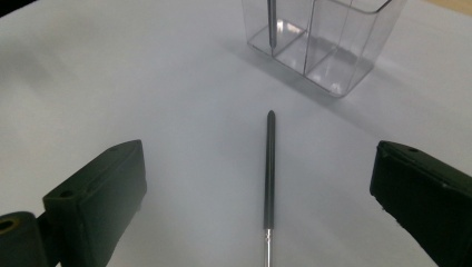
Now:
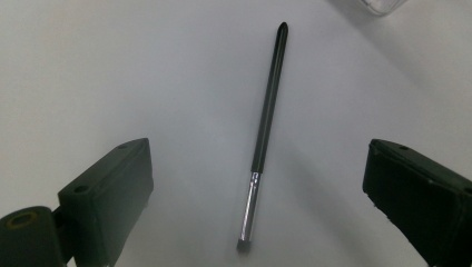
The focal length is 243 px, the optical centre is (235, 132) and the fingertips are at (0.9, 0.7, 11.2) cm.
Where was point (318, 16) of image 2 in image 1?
[295, 102]
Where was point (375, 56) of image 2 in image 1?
[345, 124]
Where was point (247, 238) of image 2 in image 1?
out of view
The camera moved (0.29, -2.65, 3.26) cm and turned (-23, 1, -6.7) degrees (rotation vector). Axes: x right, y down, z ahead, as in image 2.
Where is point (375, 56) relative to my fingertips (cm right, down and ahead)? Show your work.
In image 1: (345, 124)
Lens distortion: small
With the camera's turn undone = (345, 124) rotated by (23, -1, 6.7) degrees = (356, 35)
Shift in y = 35 - 56 = -21 px
Pixels from centre = 35 - 132 = -97 px
Depth = (focal length × move down - pixels from centre × move ahead) / shift = (243 × (-2.65) - (-97) × 3.26) / (-21) = (-643.95 - (-316.22)) / (-21) = -327.73 / (-21) = 15.6 cm
Right of the camera ≈ 9.1 cm
Down from the camera ≈ -5.0 cm
Offset = (right, down, depth) - fingertips = (9.1, -5.0, 15.6) - (0.9, 0.7, 11.2) = (8.2, -5.7, 4.4) cm
If I closed now, would that point be between the fingertips? no
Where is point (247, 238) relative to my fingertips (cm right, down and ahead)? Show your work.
In image 1: out of view, so can't triangulate
Estimated depth ≈ 14.5 cm
Right of the camera = (x - centre x) × depth / focal length = (247 - 235) × 14.5 / 243 = 0.7 cm
Down from the camera = (y - centre y) × depth / focal length = (238 - 132) × 14.5 / 243 = 6.3 cm
Offset = (right, down, depth) - fingertips = (0.7, 6.3, 14.5) - (0.9, 0.7, 11.2) = (-0.2, 5.6, 3.3) cm
If I closed now, would that point be between the fingertips? no
